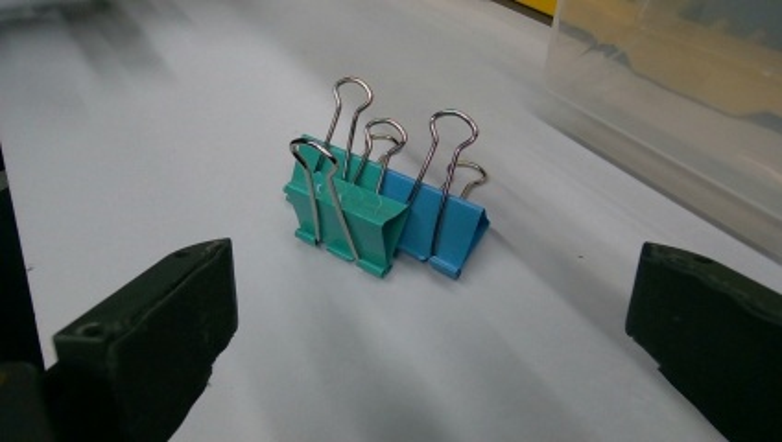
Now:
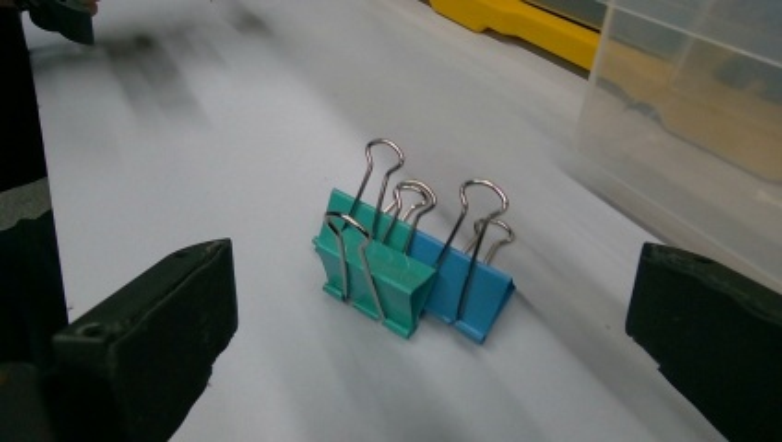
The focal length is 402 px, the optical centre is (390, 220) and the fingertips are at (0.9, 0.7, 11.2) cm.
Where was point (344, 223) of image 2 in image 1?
[314, 160]
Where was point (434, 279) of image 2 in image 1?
[407, 215]
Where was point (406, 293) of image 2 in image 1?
[378, 225]
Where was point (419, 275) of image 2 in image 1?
[391, 209]
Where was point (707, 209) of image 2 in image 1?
[676, 142]
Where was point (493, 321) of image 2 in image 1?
[467, 255]
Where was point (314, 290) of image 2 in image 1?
[286, 236]
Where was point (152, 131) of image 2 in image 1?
[114, 91]
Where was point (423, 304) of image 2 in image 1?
[396, 242]
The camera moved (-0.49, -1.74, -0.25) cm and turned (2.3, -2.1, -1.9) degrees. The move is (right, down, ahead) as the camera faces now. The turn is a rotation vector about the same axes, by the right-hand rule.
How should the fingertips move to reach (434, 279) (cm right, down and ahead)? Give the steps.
Match in image 1: (407, 215)
Lens distortion: small
Corrected for the turn = (407, 215) rotated by (-2.3, 2.1, 1.9) degrees = (422, 232)
Shift in y = 232 - 279 = -47 px
Pixels from centre = 232 - 220 = 12 px
Depth = (focal length * move down - pixels from centre * move ahead) / shift = (402 * (-1.74) - 12 * (-0.25)) / (-47) = (-699.48 - (-3)) / (-47) = -696.48 / (-47) = 14.8 cm
Right of the camera = (x - centre x) * depth / focal length = (434 - 390) * 14.8 / 402 = 1.6 cm
Down from the camera = (y - centre y) * depth / focal length = (279 - 220) * 14.8 / 402 = 2.2 cm
From the fingertips = (right, down, depth) - fingertips = (1.6, 2.2, 14.8) - (0.9, 0.7, 11.2) = (0.7, 1.5, 3.6) cm
Between the fingers? no
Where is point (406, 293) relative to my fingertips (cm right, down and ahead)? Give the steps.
Match in image 1: (378, 225)
Lens distortion: small
Corrected for the turn = (378, 225) rotated by (-2.3, 2.1, 1.9) degrees = (392, 241)
Shift in y = 241 - 293 = -52 px
Pixels from centre = 241 - 220 = 21 px
Depth = (focal length * move down - pixels from centre * move ahead) / shift = (402 * (-1.74) - 21 * (-0.25)) / (-52) = (-699.48 - (-5.25)) / (-52) = -694.23 / (-52) = 13.4 cm
Right of the camera = (x - centre x) * depth / focal length = (406 - 390) * 13.4 / 402 = 0.5 cm
Down from the camera = (y - centre y) * depth / focal length = (293 - 220) * 13.4 / 402 = 2.4 cm
From the fingertips = (right, down, depth) - fingertips = (0.5, 2.4, 13.4) - (0.9, 0.7, 11.2) = (-0.4, 1.7, 2.2) cm
Between the fingers? no
